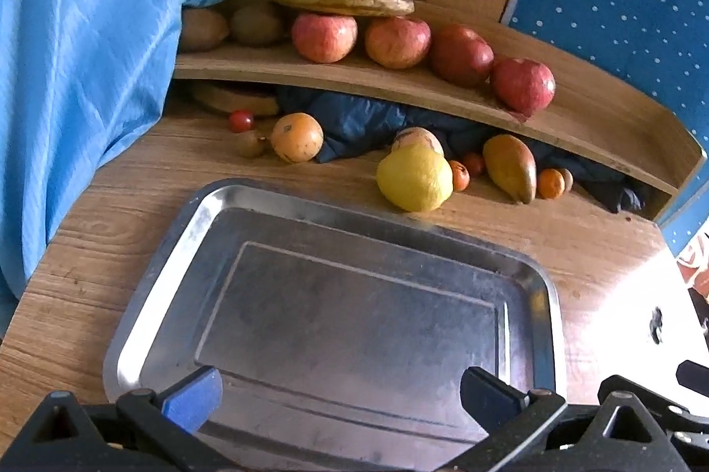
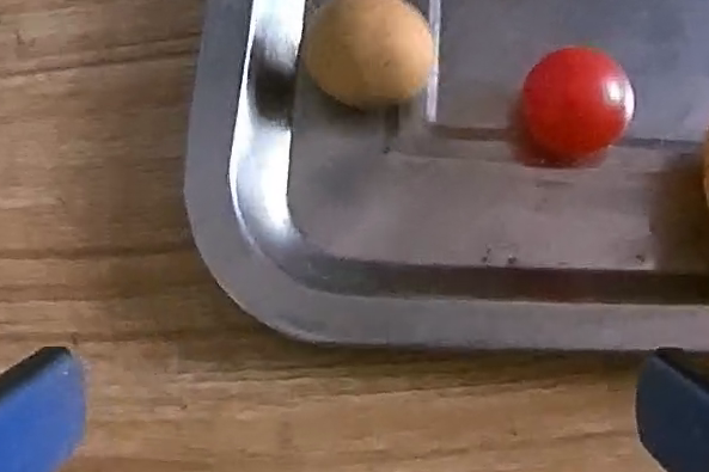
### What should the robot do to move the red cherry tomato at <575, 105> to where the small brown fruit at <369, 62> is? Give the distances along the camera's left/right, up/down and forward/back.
1.8 inches left; 0.4 inches up; 0.2 inches forward.

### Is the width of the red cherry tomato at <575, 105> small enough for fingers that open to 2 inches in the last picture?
Yes.

